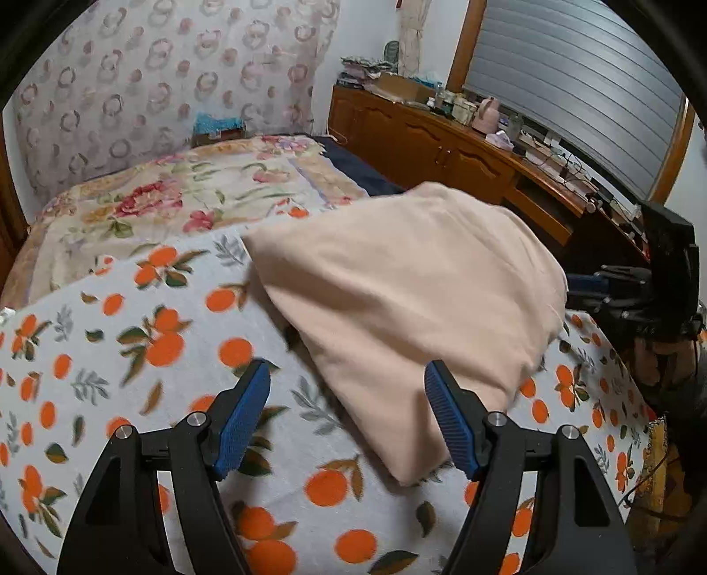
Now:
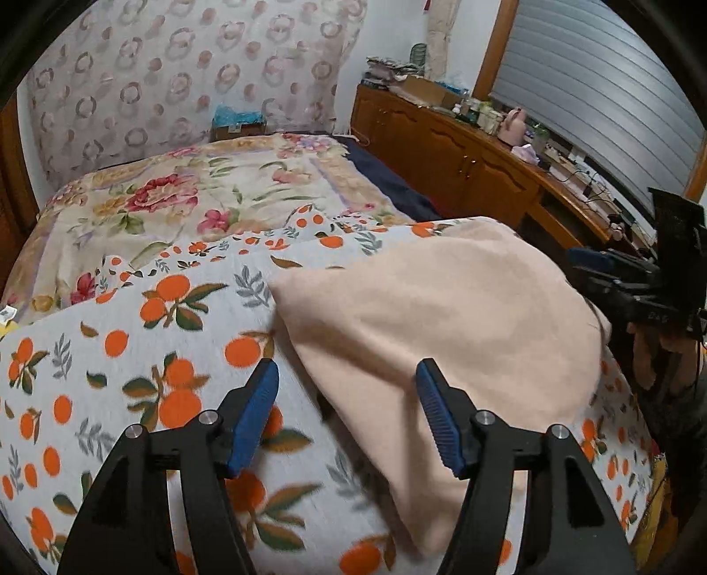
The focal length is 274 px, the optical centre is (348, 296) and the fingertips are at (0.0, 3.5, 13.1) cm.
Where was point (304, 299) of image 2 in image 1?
[272, 244]
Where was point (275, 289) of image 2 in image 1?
[245, 238]
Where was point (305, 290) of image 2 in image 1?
[272, 236]
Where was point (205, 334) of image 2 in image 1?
[189, 289]
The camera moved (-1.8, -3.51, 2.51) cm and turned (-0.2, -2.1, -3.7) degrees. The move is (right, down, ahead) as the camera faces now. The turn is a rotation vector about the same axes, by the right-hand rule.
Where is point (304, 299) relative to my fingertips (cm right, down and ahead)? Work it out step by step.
Match in image 1: (272, 244)
Lens distortion: small
Without the rotation = (272, 244) rotated by (0.2, 2.1, 3.7) degrees = (286, 239)
Shift in y = 239 - 299 = -60 px
Pixels from centre = 239 - 296 = -57 px
Depth = (focal length * move down - pixels from centre * move ahead) / shift = (274 * (-3.51) - (-57) * 2.51) / (-60) = (-961.74 - (-143.07)) / (-60) = -818.67 / (-60) = 13.6 cm
Right of the camera = (x - centre x) * depth / focal length = (304 - 348) * 13.6 / 274 = -2.2 cm
Down from the camera = (y - centre y) * depth / focal length = (299 - 296) * 13.6 / 274 = 0.1 cm
From the fingertips = (right, down, depth) - fingertips = (-2.2, 0.1, 13.6) - (0.0, 3.5, 13.1) = (-2.2, -3.4, 0.5) cm
Would the fingertips close on that exact spot? no
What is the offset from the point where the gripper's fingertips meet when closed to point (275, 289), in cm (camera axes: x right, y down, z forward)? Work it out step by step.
Match in image 1: (245, 238)
Lens distortion: too large to triangulate
Depth by eye ~ 14.7 cm
Right of the camera = (x - centre x) * depth / focal length = (275 - 348) * 14.7 / 274 = -3.9 cm
Down from the camera = (y - centre y) * depth / focal length = (289 - 296) * 14.7 / 274 = -0.4 cm
From the fingertips = (right, down, depth) - fingertips = (-3.9, -0.4, 14.7) - (0.0, 3.5, 13.1) = (-3.9, -3.9, 1.6) cm
Would the fingertips close on that exact spot? no
